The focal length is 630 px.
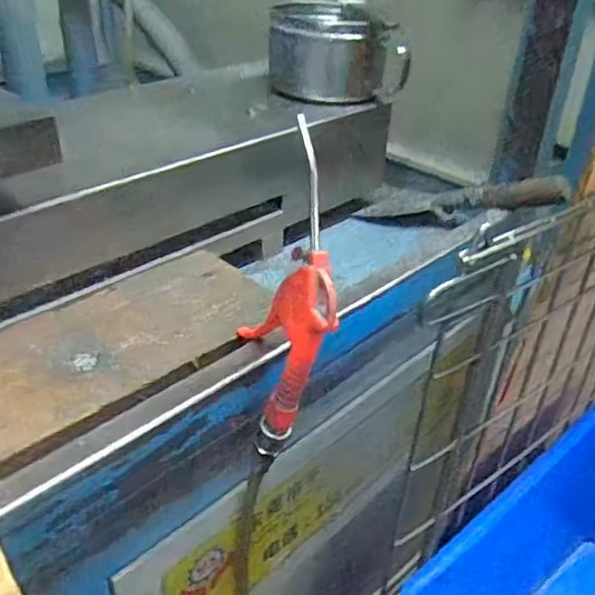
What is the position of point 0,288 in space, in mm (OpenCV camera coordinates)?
(-226, -7, 483)

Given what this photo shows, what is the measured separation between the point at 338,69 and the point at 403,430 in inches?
15.43

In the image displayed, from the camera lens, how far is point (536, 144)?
66.9cm

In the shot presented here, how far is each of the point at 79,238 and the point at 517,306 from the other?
387 mm

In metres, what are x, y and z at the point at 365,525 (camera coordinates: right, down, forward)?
(0.088, 0.293, 0.815)

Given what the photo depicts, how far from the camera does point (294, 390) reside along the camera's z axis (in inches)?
17.37

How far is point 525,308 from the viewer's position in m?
0.569

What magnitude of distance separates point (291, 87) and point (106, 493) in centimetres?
47.6

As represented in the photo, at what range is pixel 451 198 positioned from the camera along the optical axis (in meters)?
0.741

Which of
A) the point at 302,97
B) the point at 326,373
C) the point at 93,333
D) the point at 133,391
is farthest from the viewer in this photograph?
the point at 302,97

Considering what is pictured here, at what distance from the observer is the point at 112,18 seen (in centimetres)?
104.5

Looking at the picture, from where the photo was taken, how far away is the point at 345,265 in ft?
2.177

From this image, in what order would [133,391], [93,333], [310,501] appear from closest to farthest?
[133,391], [93,333], [310,501]

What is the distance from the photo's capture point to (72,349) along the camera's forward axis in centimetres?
47.0

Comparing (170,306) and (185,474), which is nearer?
(185,474)

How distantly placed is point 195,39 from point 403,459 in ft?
2.392

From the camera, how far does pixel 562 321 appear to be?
23.19 inches

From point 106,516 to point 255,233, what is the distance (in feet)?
1.133

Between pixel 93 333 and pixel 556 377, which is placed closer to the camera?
pixel 93 333

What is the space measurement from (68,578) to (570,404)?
0.563 metres

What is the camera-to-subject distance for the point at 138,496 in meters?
0.426

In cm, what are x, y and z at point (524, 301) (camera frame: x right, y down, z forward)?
(20.0, 0.3, 56.0)

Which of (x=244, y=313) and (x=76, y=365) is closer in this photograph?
(x=76, y=365)
